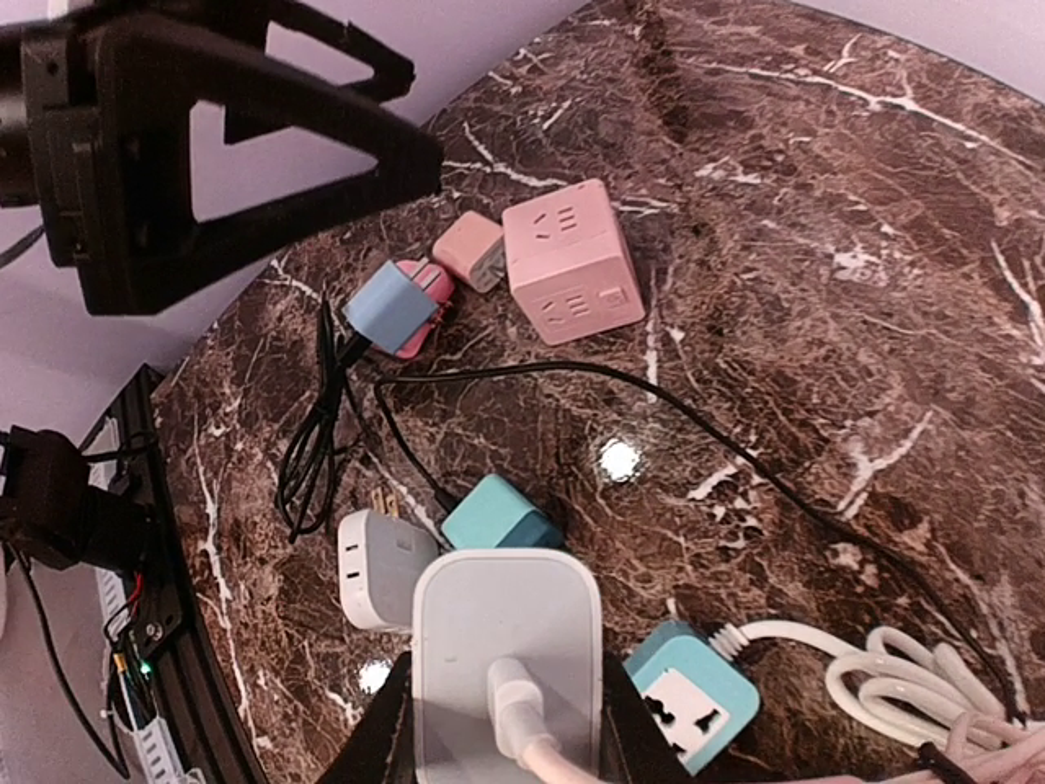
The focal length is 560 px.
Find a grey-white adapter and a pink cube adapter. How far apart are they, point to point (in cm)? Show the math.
Grey-white adapter: pixel (386, 554), depth ≈ 24.4 cm
Pink cube adapter: pixel (572, 270), depth ≈ 26.4 cm
Difference in the image plane ≈ 15.8 cm
Depth difference = 26.4 - 24.4 = 2.0 cm
Straight-line distance = √(difference in the image plane² + depth difference²) = √(15.8² + 2.0²) = 15.9 cm
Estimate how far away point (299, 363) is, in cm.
40.7
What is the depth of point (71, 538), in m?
0.297
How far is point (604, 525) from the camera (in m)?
0.263
